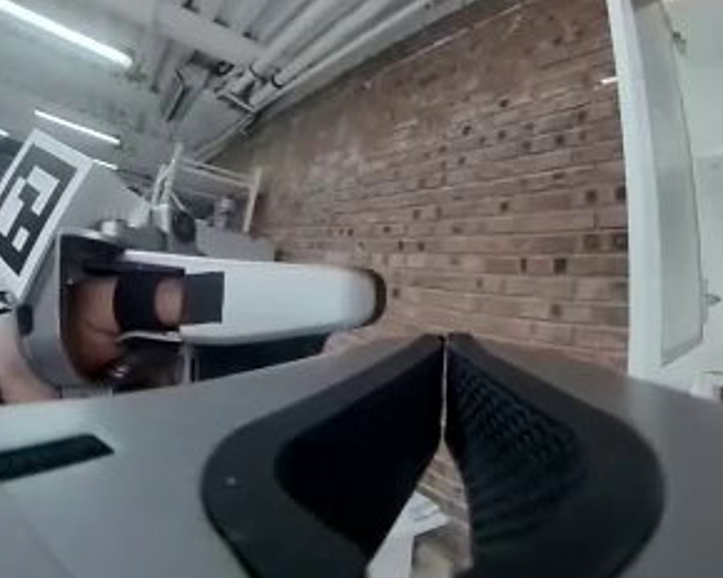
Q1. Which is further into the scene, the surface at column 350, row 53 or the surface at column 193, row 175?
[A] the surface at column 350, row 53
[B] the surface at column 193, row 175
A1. B

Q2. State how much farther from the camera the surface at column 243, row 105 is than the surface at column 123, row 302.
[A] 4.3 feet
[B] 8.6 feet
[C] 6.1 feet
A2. B

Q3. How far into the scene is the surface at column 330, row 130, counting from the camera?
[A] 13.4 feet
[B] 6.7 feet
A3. B

